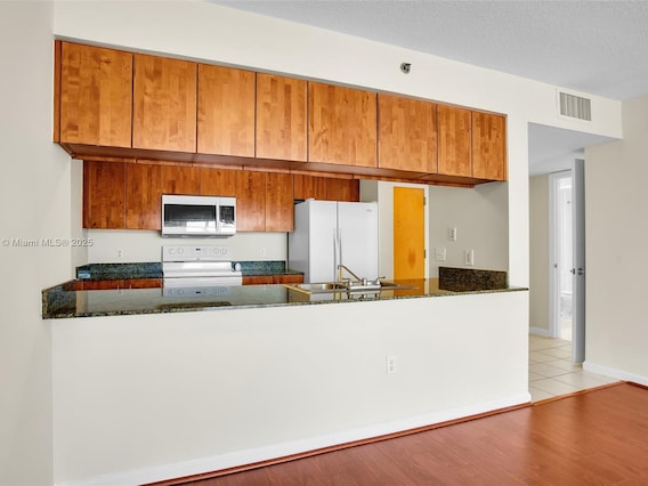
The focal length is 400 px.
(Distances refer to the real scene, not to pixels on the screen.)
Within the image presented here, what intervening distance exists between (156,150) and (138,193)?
233 cm

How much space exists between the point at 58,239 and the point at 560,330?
19.4ft

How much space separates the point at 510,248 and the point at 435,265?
0.84m

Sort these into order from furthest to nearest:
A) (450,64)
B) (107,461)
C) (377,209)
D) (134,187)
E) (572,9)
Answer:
(377,209) → (134,187) → (450,64) → (572,9) → (107,461)

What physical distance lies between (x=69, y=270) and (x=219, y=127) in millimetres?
1200

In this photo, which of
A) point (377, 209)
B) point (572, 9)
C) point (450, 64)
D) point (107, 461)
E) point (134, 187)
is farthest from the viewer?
point (377, 209)

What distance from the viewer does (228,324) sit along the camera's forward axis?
2147 mm

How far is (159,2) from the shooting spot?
6.82 feet

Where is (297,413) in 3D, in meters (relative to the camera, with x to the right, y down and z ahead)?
(-0.15, 0.97, 2.29)

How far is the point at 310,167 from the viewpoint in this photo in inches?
104

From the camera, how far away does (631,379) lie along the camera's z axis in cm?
366

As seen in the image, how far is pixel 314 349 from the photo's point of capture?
2349mm

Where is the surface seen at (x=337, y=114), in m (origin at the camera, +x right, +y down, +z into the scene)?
(0.08, -0.80, 2.52)

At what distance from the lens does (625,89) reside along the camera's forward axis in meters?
3.44

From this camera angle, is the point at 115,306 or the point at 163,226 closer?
the point at 115,306

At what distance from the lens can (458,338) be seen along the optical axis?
2.83 metres

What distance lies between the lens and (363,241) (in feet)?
15.8

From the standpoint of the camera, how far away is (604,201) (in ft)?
12.7

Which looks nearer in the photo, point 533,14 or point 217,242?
point 533,14

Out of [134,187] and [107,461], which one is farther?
[134,187]

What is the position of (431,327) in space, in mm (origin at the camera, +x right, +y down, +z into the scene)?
(721, 570, 2730)

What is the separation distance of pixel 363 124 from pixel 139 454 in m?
2.24

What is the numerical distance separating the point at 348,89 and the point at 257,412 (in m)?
2.00
